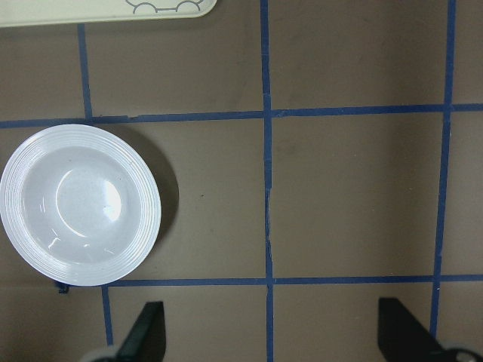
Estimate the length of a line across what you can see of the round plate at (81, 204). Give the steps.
Physical size ≈ 22.0 cm
Edges: (80, 125), (80, 285)
Apparent size = 285 - 125 = 160 px
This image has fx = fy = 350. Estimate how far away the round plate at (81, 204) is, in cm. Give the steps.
Distance = focal length · physical size / apparent size = 350 · 22.0 / 160 = 48.1 cm
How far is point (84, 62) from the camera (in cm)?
46.9
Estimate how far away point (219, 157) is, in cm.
48.3
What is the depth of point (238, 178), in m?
0.49
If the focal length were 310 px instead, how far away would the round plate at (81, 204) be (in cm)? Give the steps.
Distance = focal length · physical size / apparent size = 310 · 22.0 / 160 = 42.6 cm
